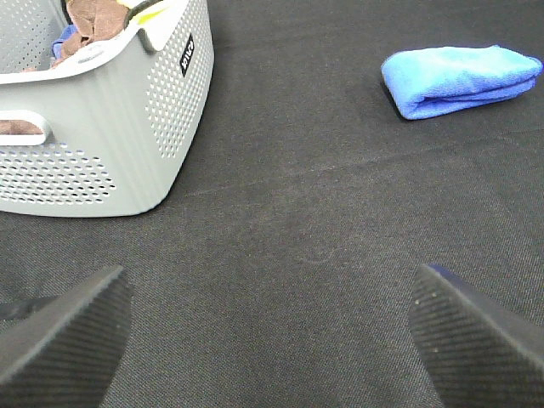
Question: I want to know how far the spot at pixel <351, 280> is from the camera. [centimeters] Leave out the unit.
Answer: 36.0

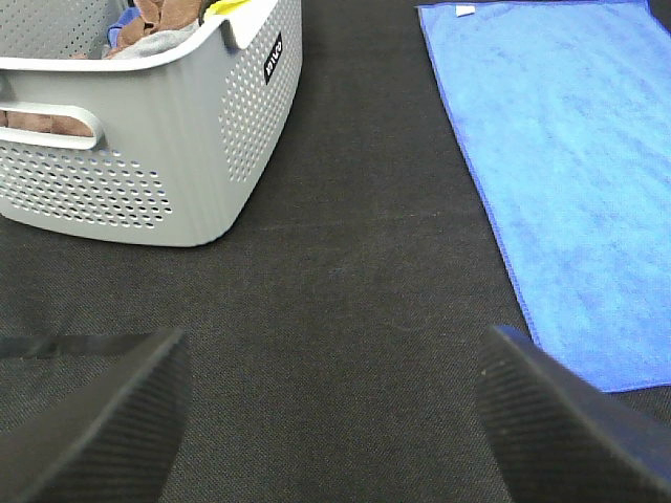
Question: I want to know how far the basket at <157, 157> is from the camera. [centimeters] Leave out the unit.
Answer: 33.9

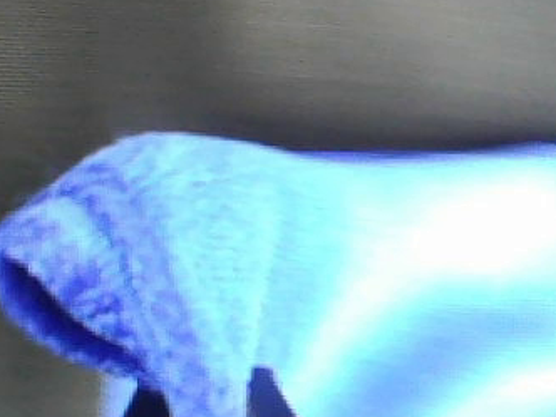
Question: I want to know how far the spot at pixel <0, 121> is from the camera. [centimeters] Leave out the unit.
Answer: 21.4

